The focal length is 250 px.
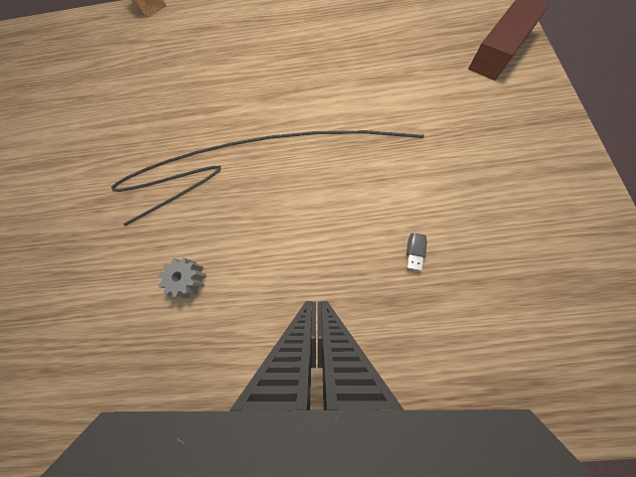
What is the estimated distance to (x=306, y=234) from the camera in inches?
9.30

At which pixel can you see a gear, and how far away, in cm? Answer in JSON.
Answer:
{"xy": [187, 279], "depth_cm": 21.3}

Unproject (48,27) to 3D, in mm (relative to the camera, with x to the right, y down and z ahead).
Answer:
(-402, -315, 367)

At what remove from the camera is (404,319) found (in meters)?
0.206

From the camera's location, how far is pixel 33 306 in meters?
0.238

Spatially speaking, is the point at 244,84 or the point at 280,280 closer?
the point at 280,280

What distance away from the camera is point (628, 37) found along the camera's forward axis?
3.809ft

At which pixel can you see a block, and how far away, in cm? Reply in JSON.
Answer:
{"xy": [507, 37], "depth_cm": 24.9}

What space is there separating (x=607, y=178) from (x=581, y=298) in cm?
12.0

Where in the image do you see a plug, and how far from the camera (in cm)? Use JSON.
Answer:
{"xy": [416, 250], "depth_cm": 21.3}

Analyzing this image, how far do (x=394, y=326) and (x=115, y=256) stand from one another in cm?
27.4

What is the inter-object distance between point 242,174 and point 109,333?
19.3 centimetres

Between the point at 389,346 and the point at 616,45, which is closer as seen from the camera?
the point at 389,346

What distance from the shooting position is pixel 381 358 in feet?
0.654

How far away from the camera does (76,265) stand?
0.810ft

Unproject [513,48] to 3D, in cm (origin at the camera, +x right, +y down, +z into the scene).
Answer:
(19.3, -18.9, 24.4)

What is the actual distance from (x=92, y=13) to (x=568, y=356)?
0.702 meters

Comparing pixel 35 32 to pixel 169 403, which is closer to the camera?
pixel 169 403

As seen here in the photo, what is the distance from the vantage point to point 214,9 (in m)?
0.346

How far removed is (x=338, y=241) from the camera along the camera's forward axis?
0.758 ft
